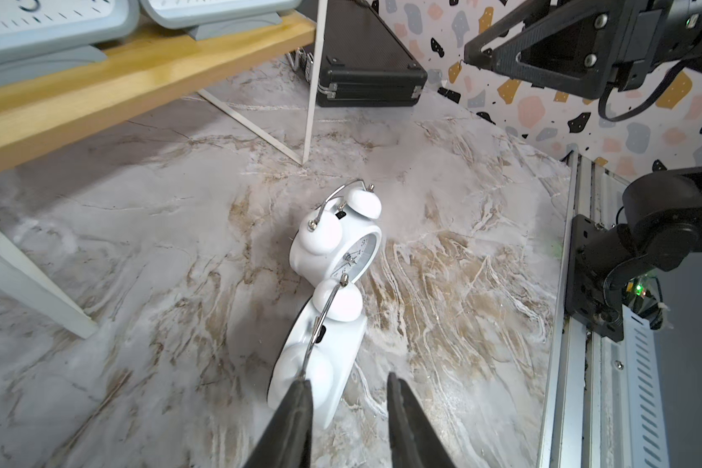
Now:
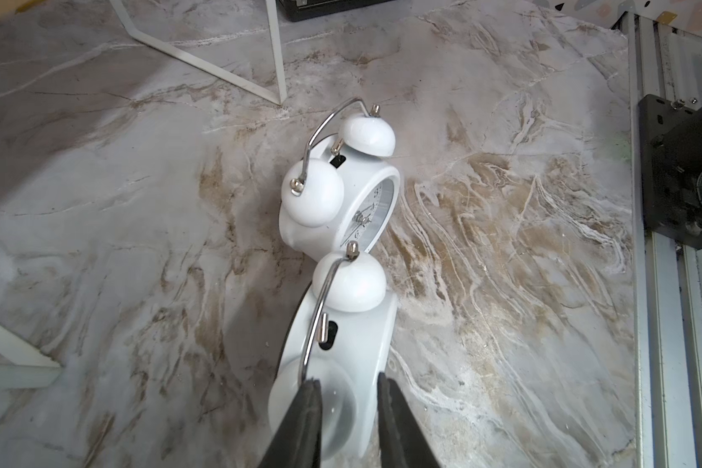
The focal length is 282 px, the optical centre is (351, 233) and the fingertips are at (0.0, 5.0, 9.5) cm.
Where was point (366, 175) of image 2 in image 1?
[357, 228]
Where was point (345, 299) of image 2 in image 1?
[335, 311]
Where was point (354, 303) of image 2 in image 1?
[341, 315]
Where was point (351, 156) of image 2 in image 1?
[350, 213]
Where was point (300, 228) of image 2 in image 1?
[307, 255]
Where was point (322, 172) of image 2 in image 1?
[329, 219]
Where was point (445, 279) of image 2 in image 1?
[405, 319]
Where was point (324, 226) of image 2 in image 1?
[324, 256]
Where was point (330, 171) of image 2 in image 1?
[335, 220]
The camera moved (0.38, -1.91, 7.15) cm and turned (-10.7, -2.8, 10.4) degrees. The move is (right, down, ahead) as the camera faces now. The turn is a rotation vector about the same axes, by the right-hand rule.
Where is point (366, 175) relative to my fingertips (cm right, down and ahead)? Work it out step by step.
Same point in image 1: (357, 228)
Lens distortion: small
Corrected for the turn = (357, 228) rotated by (10.7, 2.8, -10.4) degrees = (365, 172)
Disparity in y = 172 − 175 = -3 px, too small to triangulate
Depth ≈ 16.2 cm
Right of the camera ≈ 0.8 cm
Down from the camera ≈ -3.1 cm
Offset = (right, down, depth) − fingertips = (0.8, -3.1, 16.2) − (0.0, 5.0, 9.5) = (0.8, -8.1, 6.7) cm
Between the fingers? no
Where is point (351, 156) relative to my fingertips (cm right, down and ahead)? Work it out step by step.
Same point in image 1: (350, 213)
Lens distortion: small
Corrected for the turn = (350, 213) rotated by (10.7, 2.8, -10.4) degrees = (355, 158)
Disparity in x = 355 − 351 = 4 px, too small to triangulate
Depth ≈ 16.6 cm
Right of the camera ≈ 0.0 cm
Down from the camera ≈ -4.3 cm
Offset = (right, down, depth) − fingertips = (0.0, -4.3, 16.6) − (0.0, 5.0, 9.5) = (0.0, -9.3, 7.1) cm
Between the fingers? no
